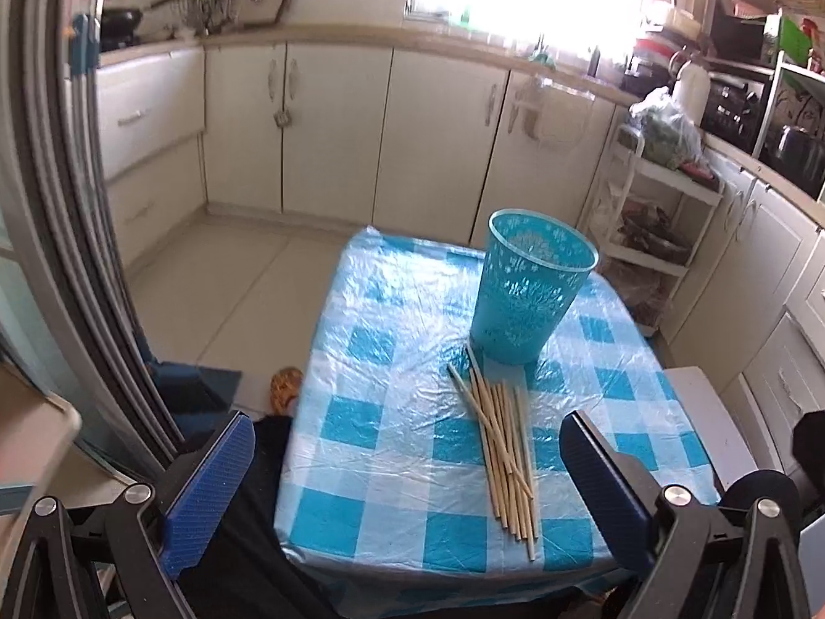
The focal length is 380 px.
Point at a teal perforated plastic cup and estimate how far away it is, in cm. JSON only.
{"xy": [531, 295], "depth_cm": 39.1}
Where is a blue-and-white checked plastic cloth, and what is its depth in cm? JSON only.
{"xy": [383, 431], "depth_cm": 36.4}
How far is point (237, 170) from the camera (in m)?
1.316
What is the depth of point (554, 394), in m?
0.433
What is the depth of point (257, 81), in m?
1.081
